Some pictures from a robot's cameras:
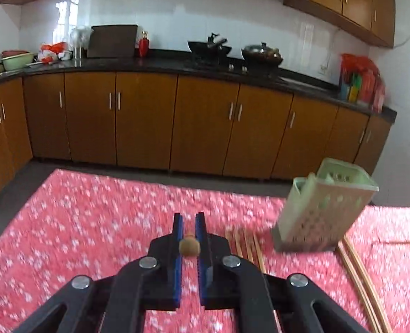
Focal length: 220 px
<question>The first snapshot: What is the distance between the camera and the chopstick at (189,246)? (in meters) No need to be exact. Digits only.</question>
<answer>0.1</answer>
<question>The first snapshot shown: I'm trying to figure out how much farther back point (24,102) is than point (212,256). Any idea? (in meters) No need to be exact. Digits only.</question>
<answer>1.1</answer>
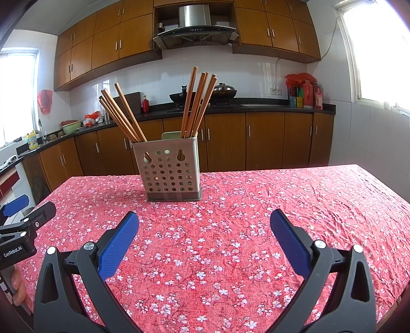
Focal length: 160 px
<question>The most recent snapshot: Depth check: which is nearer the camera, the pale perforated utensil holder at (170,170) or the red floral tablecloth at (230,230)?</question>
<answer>red floral tablecloth</answer>
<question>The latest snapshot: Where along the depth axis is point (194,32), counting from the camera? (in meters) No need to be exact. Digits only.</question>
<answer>1.1</answer>
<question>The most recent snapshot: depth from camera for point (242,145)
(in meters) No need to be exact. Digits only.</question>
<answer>1.5</answer>
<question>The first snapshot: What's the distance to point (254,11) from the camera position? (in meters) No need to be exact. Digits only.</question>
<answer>1.5</answer>
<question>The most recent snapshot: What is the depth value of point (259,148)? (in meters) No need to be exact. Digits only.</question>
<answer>1.5</answer>
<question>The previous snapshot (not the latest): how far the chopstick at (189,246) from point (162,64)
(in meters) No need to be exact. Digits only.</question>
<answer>1.4</answer>
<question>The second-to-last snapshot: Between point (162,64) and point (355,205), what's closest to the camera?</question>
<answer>point (355,205)</answer>
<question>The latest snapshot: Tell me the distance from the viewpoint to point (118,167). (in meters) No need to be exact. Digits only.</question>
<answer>1.5</answer>
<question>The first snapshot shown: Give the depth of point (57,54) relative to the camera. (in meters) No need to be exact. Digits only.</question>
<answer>1.4</answer>
